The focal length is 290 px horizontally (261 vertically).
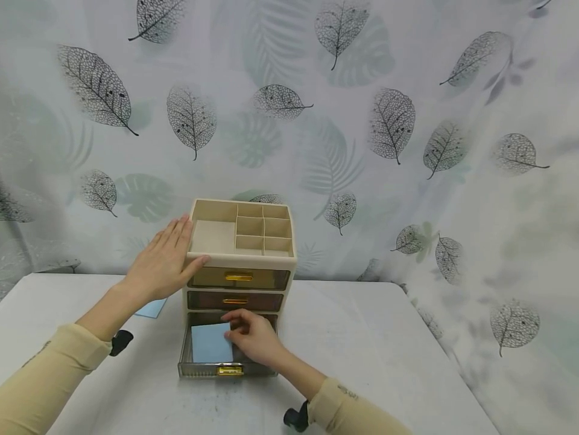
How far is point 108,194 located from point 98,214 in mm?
67

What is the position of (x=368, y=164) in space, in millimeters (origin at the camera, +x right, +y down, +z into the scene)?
(183, -137, 682)

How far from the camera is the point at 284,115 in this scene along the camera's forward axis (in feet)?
1.900

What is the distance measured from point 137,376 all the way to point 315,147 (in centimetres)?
61.7

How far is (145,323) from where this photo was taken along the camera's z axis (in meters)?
0.602

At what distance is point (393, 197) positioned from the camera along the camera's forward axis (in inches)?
29.72

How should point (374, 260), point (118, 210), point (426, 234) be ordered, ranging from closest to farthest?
1. point (118, 210)
2. point (426, 234)
3. point (374, 260)

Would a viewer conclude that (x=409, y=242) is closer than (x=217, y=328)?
No

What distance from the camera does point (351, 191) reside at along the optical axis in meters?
0.717

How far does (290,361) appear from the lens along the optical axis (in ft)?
1.508

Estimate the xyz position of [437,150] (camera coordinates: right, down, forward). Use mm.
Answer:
(341, -171, 692)

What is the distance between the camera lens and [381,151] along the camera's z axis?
0.639 m

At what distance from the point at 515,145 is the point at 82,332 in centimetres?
73.6

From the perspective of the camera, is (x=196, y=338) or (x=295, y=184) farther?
(x=295, y=184)

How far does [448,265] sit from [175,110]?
694 millimetres

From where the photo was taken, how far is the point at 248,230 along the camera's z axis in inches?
21.91

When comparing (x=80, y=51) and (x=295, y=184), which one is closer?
(x=80, y=51)

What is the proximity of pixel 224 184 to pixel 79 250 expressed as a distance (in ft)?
1.347

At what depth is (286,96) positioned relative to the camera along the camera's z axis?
55.7cm

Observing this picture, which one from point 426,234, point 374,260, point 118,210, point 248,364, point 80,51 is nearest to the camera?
point 80,51

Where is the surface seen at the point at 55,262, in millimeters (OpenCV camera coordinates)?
(-580, 124, 660)

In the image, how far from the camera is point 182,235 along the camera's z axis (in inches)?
19.11

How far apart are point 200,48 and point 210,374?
2.166 ft
